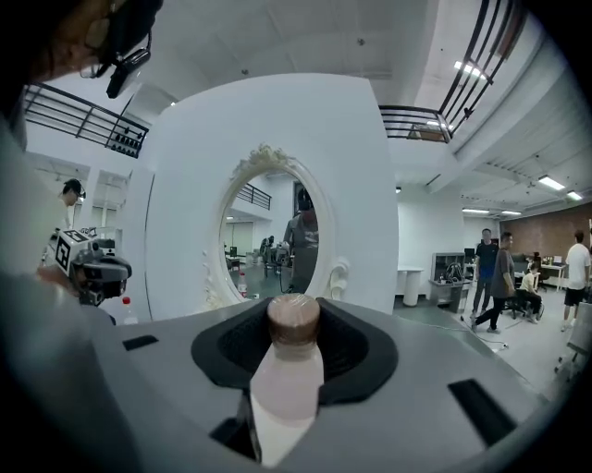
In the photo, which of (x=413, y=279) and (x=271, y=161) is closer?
(x=271, y=161)

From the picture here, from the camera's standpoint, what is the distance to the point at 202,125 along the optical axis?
2.260ft

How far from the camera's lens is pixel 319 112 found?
45.7cm

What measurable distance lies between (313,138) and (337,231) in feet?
1.141

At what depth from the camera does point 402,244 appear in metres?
2.532

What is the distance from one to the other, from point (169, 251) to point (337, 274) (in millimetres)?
883

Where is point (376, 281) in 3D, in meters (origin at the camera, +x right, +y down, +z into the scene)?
(0.245, 0.148, 0.387)

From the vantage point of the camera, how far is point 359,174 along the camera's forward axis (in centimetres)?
41.1

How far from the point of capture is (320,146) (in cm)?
44.0

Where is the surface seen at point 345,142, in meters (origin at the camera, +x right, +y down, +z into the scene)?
(0.171, -0.319, 0.425)

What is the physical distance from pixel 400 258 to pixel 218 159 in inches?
131.11

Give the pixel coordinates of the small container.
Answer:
(289, 369)

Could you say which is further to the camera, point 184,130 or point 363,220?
point 184,130

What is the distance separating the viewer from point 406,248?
249.6cm

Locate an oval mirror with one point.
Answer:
(277,235)

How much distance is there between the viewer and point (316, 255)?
16.89 inches

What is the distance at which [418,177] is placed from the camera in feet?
6.987

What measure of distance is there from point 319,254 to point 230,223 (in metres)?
0.438

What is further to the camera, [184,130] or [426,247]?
[426,247]
